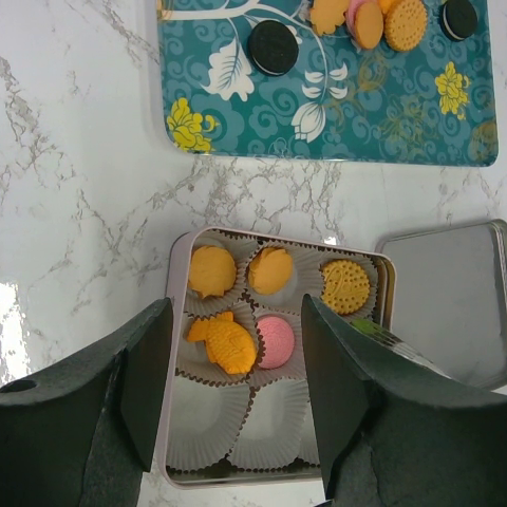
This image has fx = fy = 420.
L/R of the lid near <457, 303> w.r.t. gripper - right
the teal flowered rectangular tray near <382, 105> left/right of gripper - right
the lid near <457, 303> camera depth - 44.9 cm
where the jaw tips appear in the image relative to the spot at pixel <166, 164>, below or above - below
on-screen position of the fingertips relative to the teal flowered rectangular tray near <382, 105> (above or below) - below
